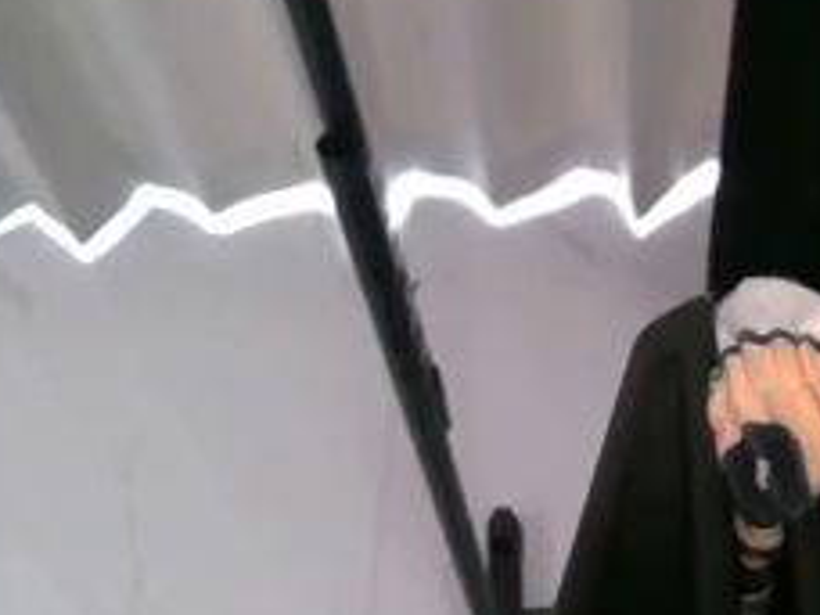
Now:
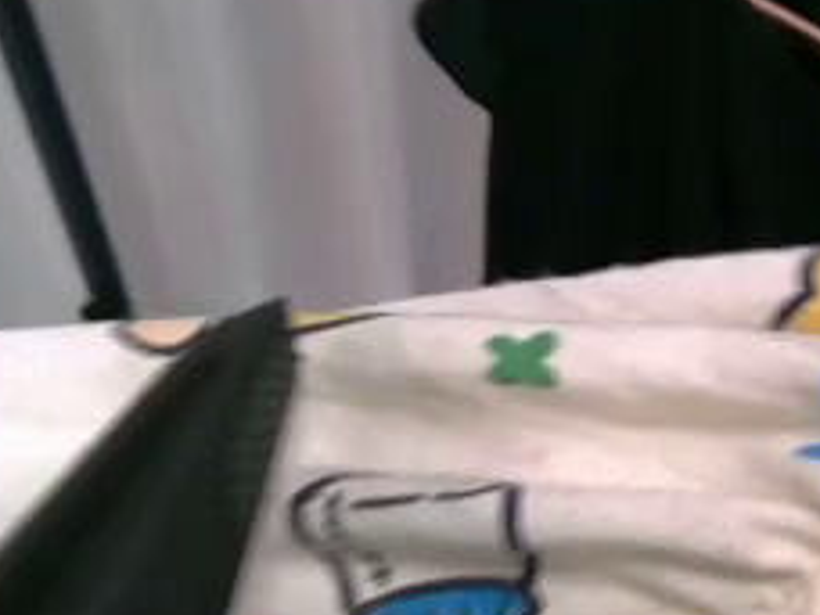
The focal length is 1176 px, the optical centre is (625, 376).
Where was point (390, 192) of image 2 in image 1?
[613, 17]
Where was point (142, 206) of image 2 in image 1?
[362, 28]
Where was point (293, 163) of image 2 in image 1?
out of view
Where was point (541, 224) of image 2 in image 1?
[804, 50]
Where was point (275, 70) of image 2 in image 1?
out of view
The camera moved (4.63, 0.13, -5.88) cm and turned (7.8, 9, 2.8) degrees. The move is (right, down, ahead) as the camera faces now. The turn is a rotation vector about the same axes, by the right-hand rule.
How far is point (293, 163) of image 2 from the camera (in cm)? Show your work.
Match in image 1: out of view, so can't triangulate
Estimated depth: about 144.2 cm
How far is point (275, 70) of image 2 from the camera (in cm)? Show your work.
Match in image 1: out of view, so can't triangulate
Estimated depth: about 133.9 cm
